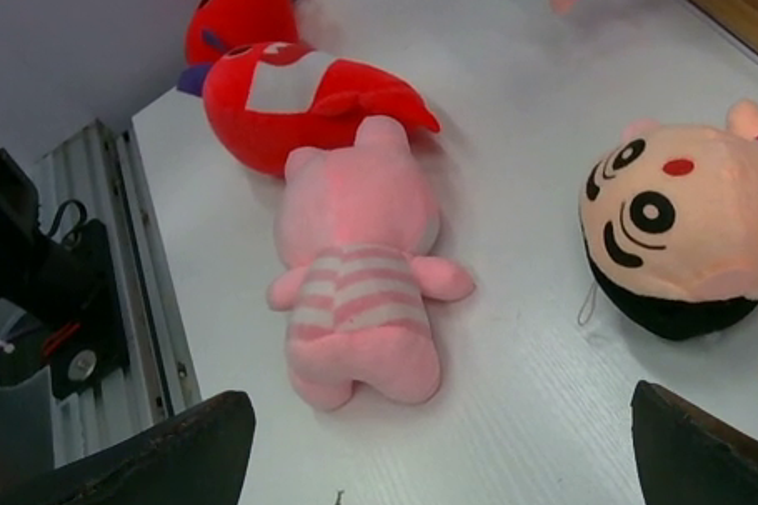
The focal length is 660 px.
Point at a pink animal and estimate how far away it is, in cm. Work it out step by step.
Pixel: (357, 219)
Edge pixels: (283, 309), (434, 242)
Size in the image = √((434 - 283)² + (309 - 242)²) = 165 px
Actual size ≈ 10.8 cm
Distance from the camera = focal length × actual size / size in the image = 660 × 10.8 / 165 = 43.2 cm
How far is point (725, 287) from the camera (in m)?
0.307
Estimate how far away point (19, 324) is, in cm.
61.1
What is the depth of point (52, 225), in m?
0.687
